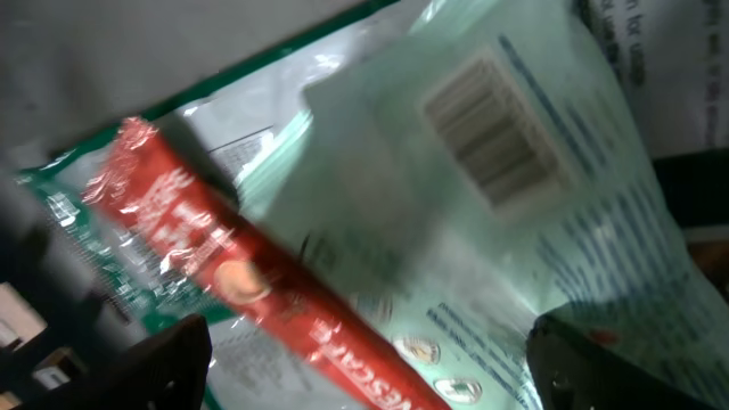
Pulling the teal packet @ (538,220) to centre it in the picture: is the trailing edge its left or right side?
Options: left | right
right
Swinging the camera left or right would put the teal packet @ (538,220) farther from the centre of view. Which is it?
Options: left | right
left
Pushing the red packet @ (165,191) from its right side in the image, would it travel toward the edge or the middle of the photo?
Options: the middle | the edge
the edge
